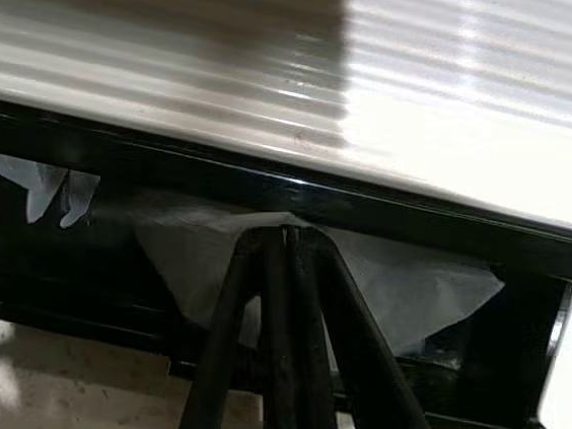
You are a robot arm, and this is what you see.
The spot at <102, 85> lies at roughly 4.8 in from the camera.
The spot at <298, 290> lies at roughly 4.3 in from the camera.
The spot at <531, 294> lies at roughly 6.0 in from the camera.
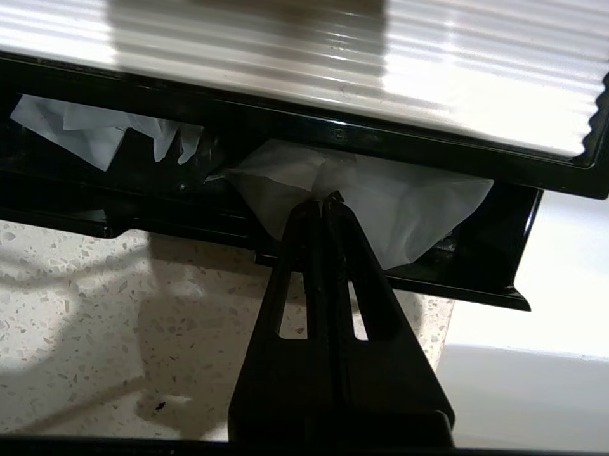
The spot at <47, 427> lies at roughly 7.7 in from the camera.
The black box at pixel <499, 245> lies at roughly 5.4 in from the camera.
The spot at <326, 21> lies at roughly 4.0 in from the camera.
